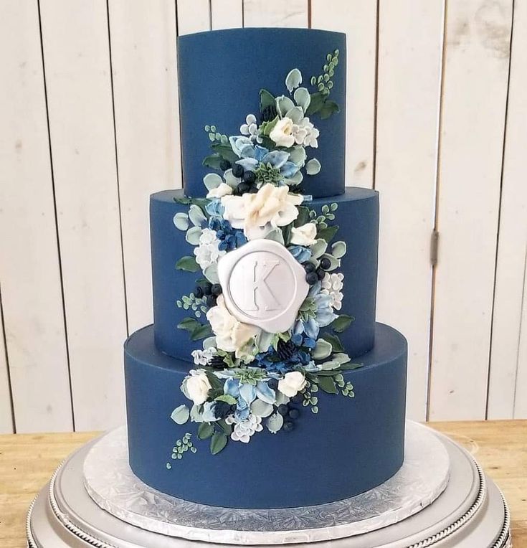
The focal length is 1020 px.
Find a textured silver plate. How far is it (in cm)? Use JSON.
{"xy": [267, 523], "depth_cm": 90.1}
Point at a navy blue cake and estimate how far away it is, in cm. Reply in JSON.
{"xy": [264, 290], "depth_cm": 89.4}
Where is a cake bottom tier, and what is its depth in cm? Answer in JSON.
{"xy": [269, 457], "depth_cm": 91.9}
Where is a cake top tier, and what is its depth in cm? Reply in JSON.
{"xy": [264, 108], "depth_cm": 89.6}
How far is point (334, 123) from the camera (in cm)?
94.1
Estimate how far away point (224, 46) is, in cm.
90.0
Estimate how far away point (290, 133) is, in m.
0.894
